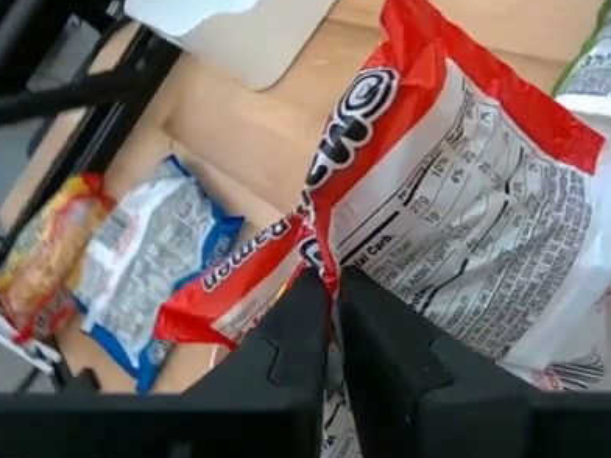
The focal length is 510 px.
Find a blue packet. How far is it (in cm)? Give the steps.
Pixel: (169, 232)
Edges: (101, 347), (197, 183)
Apparent size = √((197 − 101)² + (347 − 183)²) = 190 px
True size ≈ 13.3 cm
Distance from the camera = focal length × true size / apparent size = 510 × 13.3 / 190 = 35.7 cm
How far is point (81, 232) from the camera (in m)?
0.397
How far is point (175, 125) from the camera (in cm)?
44.2
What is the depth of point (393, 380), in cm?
6.5
